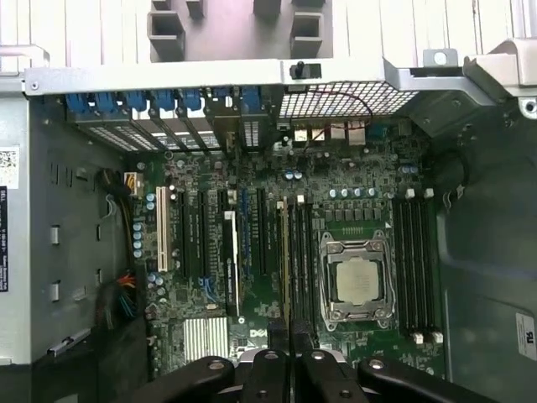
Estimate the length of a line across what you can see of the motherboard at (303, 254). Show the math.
Physical size ≈ 31.3 cm
Endpoints: (136, 266), (435, 246)
Size in pixels = √((435 − 136)² + (266 − 246)²) = 300 px
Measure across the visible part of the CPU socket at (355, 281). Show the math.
Physical size ≈ 8.3 cm
Endpoints: (353, 240), (358, 320)
Size in pixels = √((358 − 353)² + (320 − 240)²) = 80 px
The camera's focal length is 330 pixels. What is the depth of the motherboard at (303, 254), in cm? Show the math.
Depth = focal length × physical size ÷ size in pixels = 330 × 31.3 ÷ 300 = 34.4 cm
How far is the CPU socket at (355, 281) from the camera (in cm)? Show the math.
Depth = focal length × physical size ÷ size in pixels = 330 × 8.3 ÷ 80 = 34.2 cm
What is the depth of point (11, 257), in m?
0.20
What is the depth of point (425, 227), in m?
0.35
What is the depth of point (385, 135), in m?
0.36
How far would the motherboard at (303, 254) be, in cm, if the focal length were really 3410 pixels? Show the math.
Depth = focal length × physical size ÷ size in pixels = 3410 × 31.3 ÷ 300 = 355.8 cm
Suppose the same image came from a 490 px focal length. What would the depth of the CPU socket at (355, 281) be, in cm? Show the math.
Depth = focal length × physical size ÷ size in pixels = 490 × 8.3 ÷ 80 = 50.8 cm
